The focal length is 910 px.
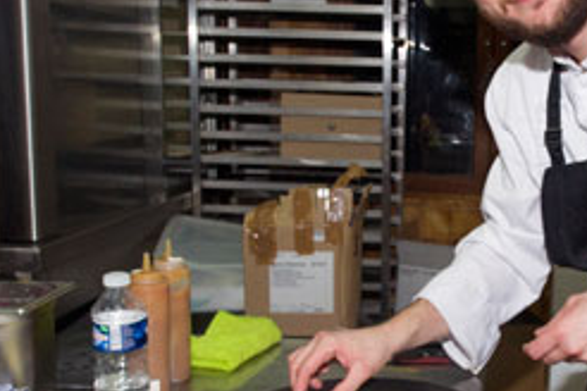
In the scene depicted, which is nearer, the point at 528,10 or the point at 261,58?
the point at 528,10

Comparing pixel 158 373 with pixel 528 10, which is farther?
pixel 158 373

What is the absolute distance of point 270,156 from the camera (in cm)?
326

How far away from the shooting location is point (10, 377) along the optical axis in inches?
62.3

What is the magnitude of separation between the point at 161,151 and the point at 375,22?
4.26 ft

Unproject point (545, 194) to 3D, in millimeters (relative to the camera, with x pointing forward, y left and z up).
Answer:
(1473, -416, 3)

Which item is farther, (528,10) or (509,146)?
(509,146)

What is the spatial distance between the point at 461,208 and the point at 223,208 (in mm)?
1072

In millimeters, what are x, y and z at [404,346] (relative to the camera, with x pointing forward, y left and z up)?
(1485, -182, -250)

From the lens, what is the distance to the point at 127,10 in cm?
273

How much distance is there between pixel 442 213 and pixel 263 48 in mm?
984

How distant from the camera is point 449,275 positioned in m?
1.60

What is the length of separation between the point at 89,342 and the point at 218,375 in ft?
1.25

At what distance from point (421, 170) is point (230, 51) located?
98cm

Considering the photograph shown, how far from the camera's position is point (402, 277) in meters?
3.64

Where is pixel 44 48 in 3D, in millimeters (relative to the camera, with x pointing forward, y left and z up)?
(2117, 524, 313)

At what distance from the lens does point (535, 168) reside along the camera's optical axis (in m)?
1.57

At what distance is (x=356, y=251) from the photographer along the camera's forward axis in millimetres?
2483

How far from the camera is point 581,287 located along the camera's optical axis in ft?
9.36

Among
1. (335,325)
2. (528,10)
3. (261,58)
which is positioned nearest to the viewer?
(528,10)

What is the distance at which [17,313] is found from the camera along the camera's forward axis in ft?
5.16

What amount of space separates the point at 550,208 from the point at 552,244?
7cm

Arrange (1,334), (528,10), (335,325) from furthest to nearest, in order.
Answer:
(335,325)
(1,334)
(528,10)
